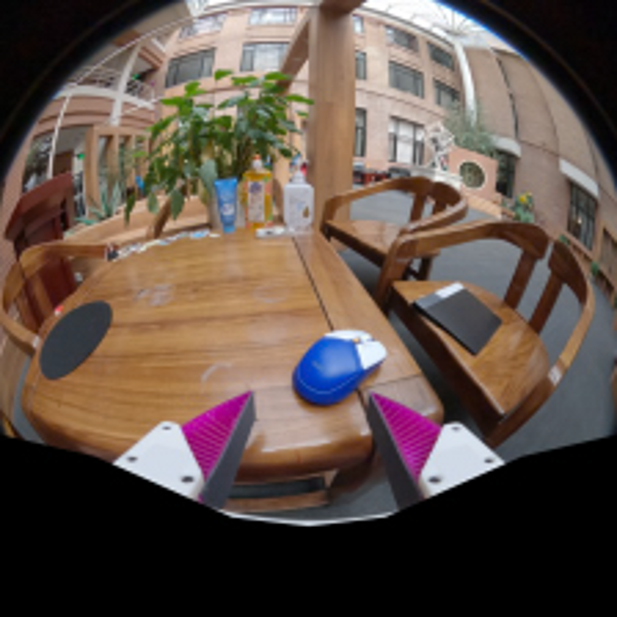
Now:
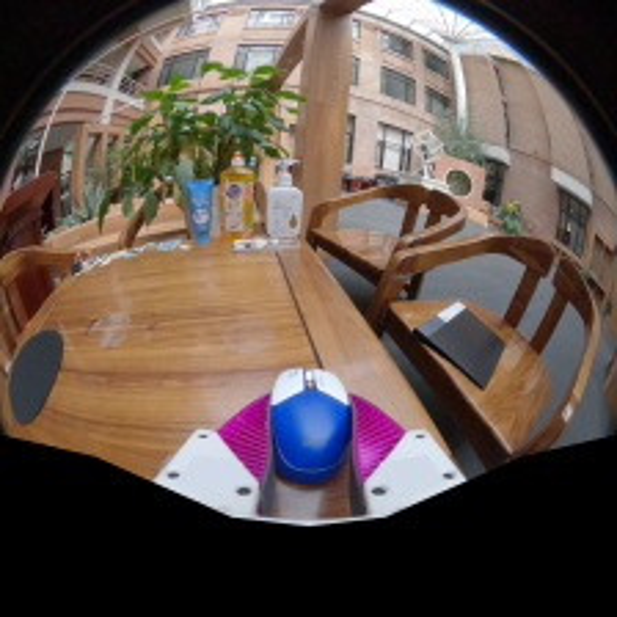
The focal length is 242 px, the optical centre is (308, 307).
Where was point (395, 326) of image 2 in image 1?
[397, 302]
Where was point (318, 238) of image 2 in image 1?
[331, 229]
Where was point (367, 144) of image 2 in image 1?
[380, 138]
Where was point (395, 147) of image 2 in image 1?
[407, 140]
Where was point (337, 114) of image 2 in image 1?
[345, 112]
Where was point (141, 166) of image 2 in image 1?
[164, 166]
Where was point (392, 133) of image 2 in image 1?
[403, 126]
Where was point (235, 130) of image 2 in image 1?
[251, 133]
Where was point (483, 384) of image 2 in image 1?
[475, 351]
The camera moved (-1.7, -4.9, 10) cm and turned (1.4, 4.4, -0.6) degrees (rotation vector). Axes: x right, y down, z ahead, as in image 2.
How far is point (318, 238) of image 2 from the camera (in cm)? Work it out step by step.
Same point in image 1: (331, 229)
Lens distortion: small
With the camera's turn undone = (331, 229) rotated by (-1.4, -4.4, 0.6) degrees = (313, 236)
Shift in x = 313 - 318 = -5 px, too small to triangulate
Depth ≈ 117.9 cm
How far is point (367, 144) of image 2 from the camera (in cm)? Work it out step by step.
Same point in image 1: (380, 138)
Lens distortion: too large to triangulate
Depth ≈ 569.4 cm
